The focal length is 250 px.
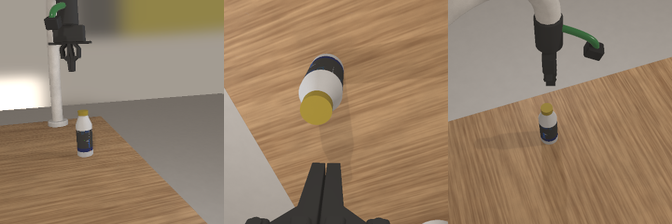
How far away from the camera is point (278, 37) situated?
337 millimetres

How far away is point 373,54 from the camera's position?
1.119ft

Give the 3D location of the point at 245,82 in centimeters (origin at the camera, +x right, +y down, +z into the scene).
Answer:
(-13.1, -4.3, 36.7)

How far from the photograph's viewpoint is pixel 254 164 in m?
1.241

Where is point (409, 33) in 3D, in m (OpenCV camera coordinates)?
(0.098, -0.105, 0.327)

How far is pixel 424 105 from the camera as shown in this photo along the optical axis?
0.370m

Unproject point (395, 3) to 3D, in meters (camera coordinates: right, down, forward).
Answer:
(0.075, -0.139, 0.311)

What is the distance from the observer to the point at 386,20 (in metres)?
0.321

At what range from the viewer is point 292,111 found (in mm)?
384

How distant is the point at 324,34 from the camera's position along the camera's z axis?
33.2 centimetres

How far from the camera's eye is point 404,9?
31.4 centimetres

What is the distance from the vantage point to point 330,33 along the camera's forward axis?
1.088 feet
